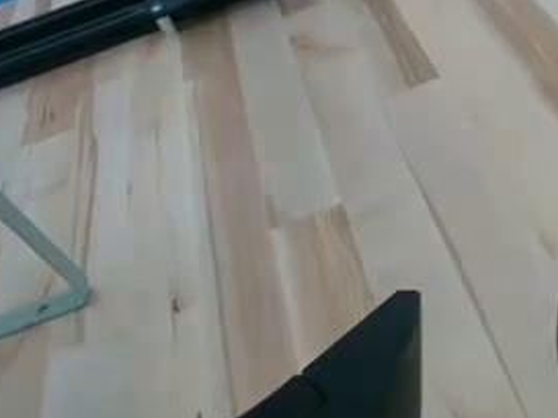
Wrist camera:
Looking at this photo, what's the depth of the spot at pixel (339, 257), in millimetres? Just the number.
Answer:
358
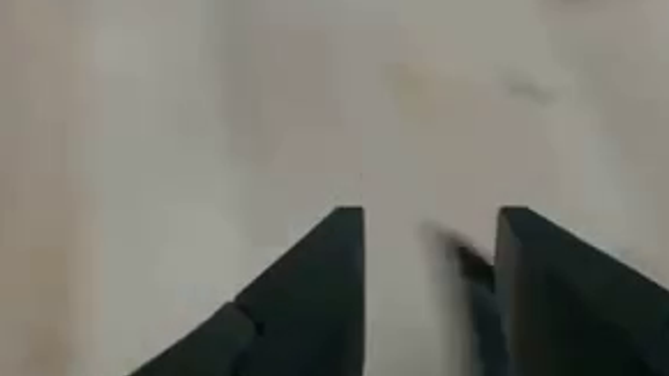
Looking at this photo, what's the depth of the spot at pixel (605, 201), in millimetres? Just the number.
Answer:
183
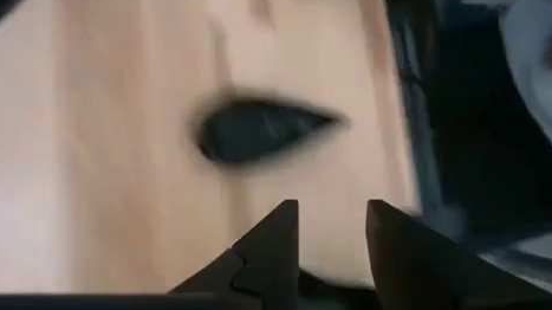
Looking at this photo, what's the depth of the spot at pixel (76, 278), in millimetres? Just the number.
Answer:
215
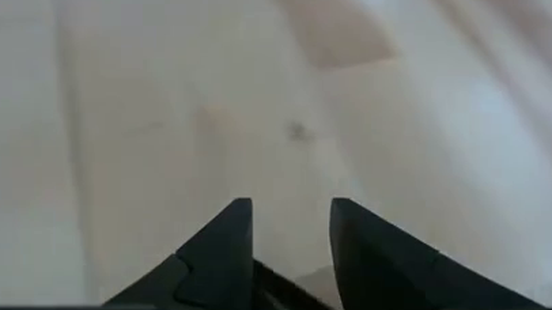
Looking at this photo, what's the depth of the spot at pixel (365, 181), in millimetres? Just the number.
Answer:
155
